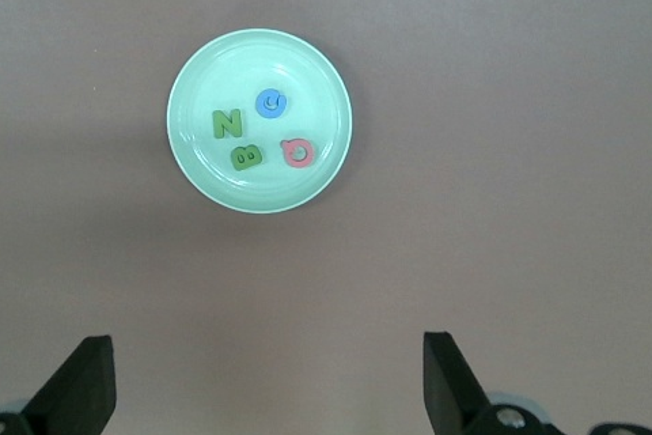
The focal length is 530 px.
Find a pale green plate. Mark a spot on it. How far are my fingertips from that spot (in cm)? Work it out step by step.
Where the fingertips would meet: pixel (268, 343), depth ≈ 16.4 cm
Pale green plate: pixel (260, 108), depth ≈ 58.0 cm
Ahead = object depth - fingertip depth = 58.0 - 16.4 = 41.6 cm
Right of the fingertips ≈ -3.7 cm
Down from the fingertips ≈ -10.8 cm
Total distance = sqrt(ahead^2 + right^2 + down^2) = sqrt(41.6^2 + (-3.7)^2 + (-10.8)^2) = 43.1 cm
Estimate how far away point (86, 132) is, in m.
0.597
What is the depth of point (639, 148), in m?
0.575
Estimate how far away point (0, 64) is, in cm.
58.8
